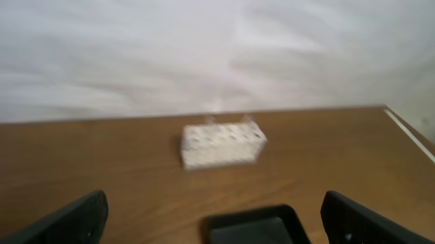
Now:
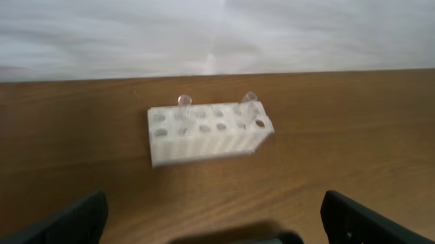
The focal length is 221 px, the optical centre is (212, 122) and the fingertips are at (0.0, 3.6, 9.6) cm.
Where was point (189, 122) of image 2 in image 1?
[211, 135]
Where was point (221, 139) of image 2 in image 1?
[233, 146]
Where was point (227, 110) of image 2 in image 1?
[234, 127]
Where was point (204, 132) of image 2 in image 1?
[222, 140]
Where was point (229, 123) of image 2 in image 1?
[237, 135]
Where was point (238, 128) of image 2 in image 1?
[244, 138]
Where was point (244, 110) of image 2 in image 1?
[245, 127]
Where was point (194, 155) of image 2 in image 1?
[215, 160]
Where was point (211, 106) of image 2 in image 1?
[224, 124]
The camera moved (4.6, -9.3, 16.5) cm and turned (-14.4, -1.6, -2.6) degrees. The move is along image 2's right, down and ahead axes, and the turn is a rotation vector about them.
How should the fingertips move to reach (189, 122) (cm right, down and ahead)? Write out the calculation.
In image 1: (211, 135)
Lens distortion: small
Without the rotation = (211, 135) rotated by (14.4, 1.6, 2.6) degrees = (218, 79)
Shift in y = 79 - 122 = -43 px
Pixels from centre = 79 - 122 = -43 px
Depth = (focal length * move down - pixels from centre * move ahead) / shift = (221 * (-9.3) - (-43) * 16.5) / (-43) = (-2055.3 - (-709.5)) / (-43) = -1345.8 / (-43) = 31.3 cm
Right of the camera = (x - centre x) * depth / focal length = (189 - 212) * 31.3 / 221 = -3.3 cm
Down from the camera = (y - centre y) * depth / focal length = (122 - 122) * 31.3 / 221 = 0.0 cm
Offset = (right, down, depth) - fingertips = (-3.3, 0.0, 31.3) - (0.0, 3.6, 9.6) = (-3.3, -3.6, 21.7) cm
Is that point where the fingertips would close? no
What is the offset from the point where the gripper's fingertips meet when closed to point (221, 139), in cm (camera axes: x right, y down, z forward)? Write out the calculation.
In image 1: (233, 146)
Lens distortion: small
Without the rotation = (233, 146) rotated by (14.4, 1.6, 2.6) degrees = (240, 91)
Shift in y = 91 - 139 = -48 px
Pixels from centre = 91 - 122 = -31 px
Depth = (focal length * move down - pixels from centre * move ahead) / shift = (221 * (-9.3) - (-31) * 16.5) / (-48) = (-2055.3 - (-511.5)) / (-48) = -1543.8 / (-48) = 32.2 cm
Right of the camera = (x - centre x) * depth / focal length = (221 - 212) * 32.2 / 221 = 1.3 cm
Down from the camera = (y - centre y) * depth / focal length = (139 - 122) * 32.2 / 221 = 2.5 cm
Offset = (right, down, depth) - fingertips = (1.3, 2.5, 32.2) - (0.0, 3.6, 9.6) = (1.3, -1.1, 22.6) cm
Is that point where the fingertips would close? no
